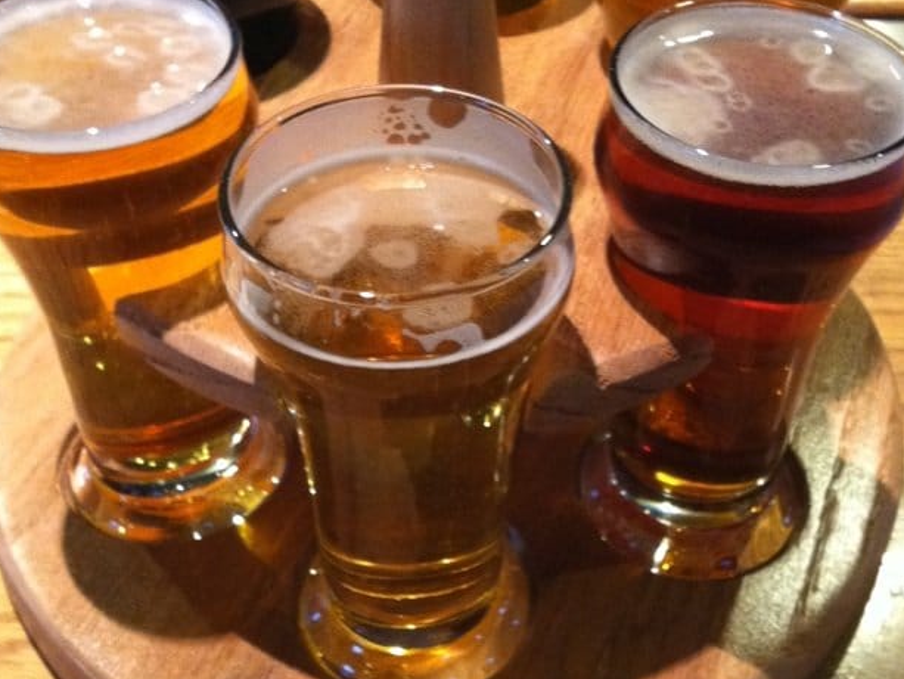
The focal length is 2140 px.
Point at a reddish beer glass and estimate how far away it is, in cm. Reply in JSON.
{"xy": [738, 253], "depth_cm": 42.4}
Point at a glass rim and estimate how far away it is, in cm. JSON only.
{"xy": [425, 293], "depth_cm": 37.6}
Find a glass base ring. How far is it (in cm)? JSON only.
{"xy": [692, 523], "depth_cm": 47.9}
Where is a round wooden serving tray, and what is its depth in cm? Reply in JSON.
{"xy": [590, 610], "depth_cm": 45.8}
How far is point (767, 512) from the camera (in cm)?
48.4
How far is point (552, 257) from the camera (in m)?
0.395
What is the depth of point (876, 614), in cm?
47.1
